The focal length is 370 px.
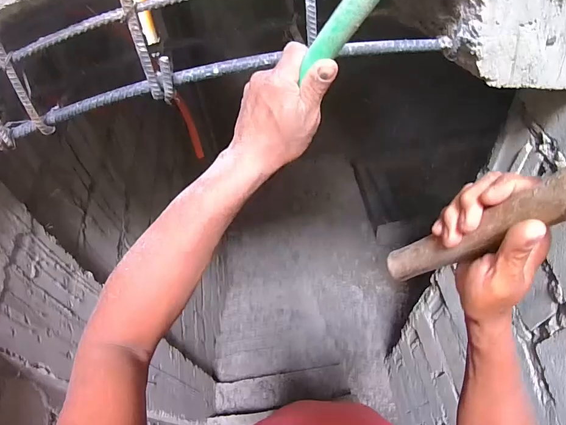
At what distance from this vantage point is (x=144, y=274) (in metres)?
0.330

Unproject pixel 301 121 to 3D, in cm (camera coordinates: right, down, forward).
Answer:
(1.7, -8.6, 34.5)

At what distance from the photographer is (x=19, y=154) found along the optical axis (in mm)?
656

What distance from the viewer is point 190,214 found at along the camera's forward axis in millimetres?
346

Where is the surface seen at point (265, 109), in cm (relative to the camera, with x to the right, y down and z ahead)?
(-1.6, -9.7, 34.3)

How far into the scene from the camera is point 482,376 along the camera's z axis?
0.295 metres

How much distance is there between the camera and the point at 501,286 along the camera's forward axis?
22.5cm

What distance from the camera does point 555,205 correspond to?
18.2 centimetres

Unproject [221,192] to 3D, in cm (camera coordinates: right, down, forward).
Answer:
(-5.8, -1.9, 35.0)

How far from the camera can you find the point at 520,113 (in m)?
0.701

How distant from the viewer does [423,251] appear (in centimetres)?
33.5

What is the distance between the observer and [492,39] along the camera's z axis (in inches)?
14.95

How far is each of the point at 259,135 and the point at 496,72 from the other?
339mm
